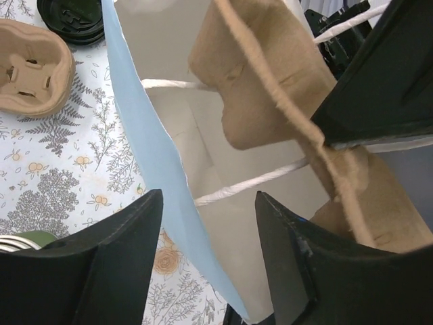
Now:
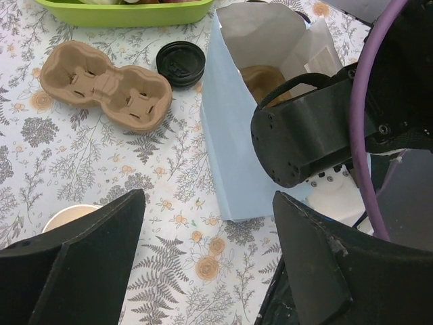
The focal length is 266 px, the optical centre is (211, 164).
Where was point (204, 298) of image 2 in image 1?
[169, 294]
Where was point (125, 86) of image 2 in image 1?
[1, 53]
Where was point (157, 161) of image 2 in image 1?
[75, 149]
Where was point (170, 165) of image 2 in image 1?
[95, 151]
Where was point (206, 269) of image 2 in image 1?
[164, 262]
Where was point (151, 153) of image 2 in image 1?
[65, 140]
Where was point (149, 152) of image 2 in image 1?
[61, 139]
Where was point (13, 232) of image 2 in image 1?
out of view
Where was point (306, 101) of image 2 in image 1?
moved
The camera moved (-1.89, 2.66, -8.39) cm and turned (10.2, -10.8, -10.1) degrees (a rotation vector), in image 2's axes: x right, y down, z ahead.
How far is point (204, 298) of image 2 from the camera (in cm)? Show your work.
In image 1: (169, 294)
Lens distortion: small
With the camera's turn undone = (169, 294) rotated by (-10.2, 10.8, 10.1) degrees = (189, 349)
Parallax in y = 349 - 298 = 51 px
Pixels from centre = 349 - 164 = 185 px
Depth = (focal length * move down - pixels from centre * move ahead) / parallax = (266 * 2.66 - 185 * (-8.39)) / 51 = (707.56 - (-1552.15)) / 51 = 2259.71 / 51 = 44.3 cm
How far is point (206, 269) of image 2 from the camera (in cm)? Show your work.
In image 1: (164, 262)
Lens distortion: small
With the camera's turn undone = (164, 262) rotated by (-10.2, 10.8, 10.1) degrees = (191, 311)
Parallax in y = 311 - 269 = 42 px
Pixels from centre = 311 - 164 = 147 px
Depth = (focal length * move down - pixels from centre * move ahead) / parallax = (266 * 2.66 - 147 * (-8.39)) / 42 = (707.56 - (-1233.33)) / 42 = 1940.89 / 42 = 46.2 cm
